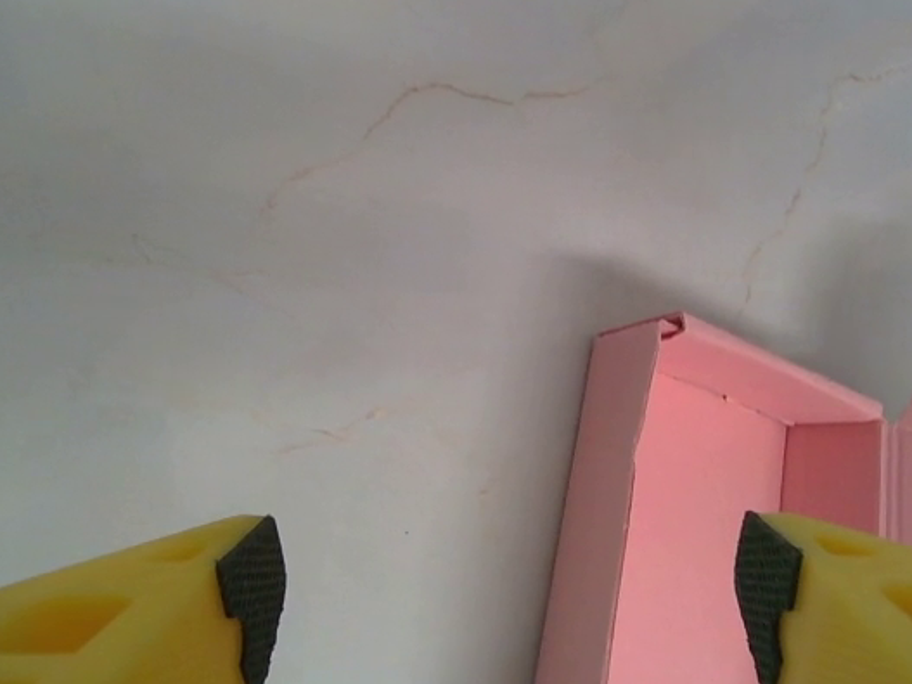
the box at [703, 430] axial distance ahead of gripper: 136 millimeters.
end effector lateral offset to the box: Right 73 millimeters.
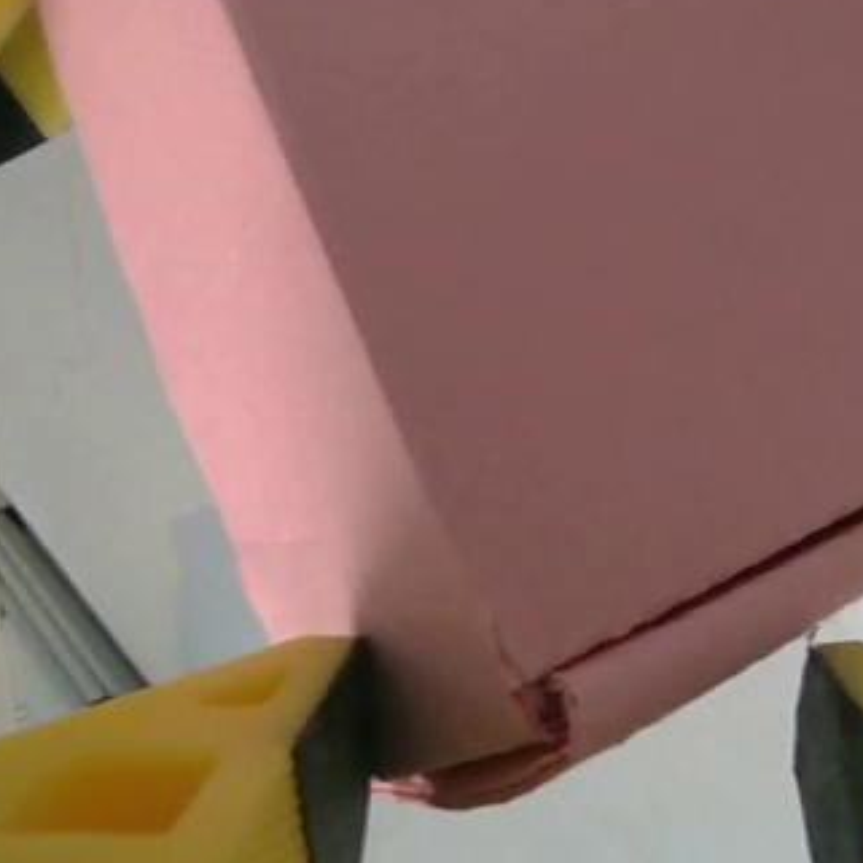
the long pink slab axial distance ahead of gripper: 20 millimeters.
